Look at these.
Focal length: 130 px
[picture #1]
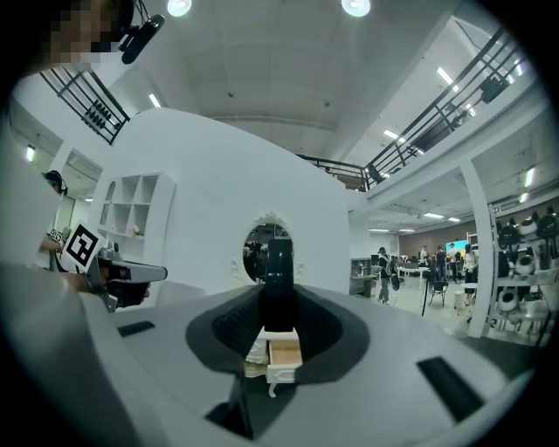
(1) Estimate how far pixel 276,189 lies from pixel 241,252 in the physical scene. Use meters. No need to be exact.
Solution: 0.7 m
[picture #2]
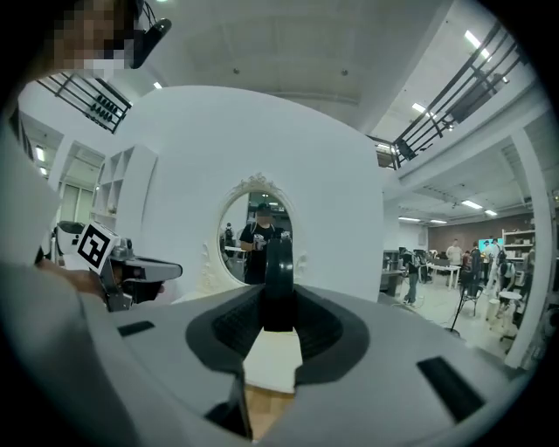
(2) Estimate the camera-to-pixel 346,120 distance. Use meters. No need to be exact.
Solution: 3.8 m
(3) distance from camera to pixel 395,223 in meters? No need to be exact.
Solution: 3.0 m
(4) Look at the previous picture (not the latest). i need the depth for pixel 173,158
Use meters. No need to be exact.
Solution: 1.3 m
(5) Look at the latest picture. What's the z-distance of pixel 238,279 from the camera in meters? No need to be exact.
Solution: 0.8 m
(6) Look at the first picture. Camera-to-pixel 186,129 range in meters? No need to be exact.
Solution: 1.4 m
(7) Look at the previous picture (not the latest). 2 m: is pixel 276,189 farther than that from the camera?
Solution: no
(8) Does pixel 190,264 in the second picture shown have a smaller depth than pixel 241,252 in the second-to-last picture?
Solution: yes
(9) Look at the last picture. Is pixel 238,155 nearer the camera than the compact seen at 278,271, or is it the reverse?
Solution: the compact seen at 278,271
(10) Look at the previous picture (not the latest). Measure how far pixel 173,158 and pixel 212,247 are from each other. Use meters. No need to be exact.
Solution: 1.2 m
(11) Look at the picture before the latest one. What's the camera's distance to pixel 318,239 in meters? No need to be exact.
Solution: 1.2 m
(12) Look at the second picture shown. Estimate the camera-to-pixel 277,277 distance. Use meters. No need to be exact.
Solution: 0.1 m
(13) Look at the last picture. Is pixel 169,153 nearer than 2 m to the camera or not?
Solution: yes
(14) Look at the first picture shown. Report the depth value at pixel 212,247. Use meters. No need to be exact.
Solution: 1.1 m
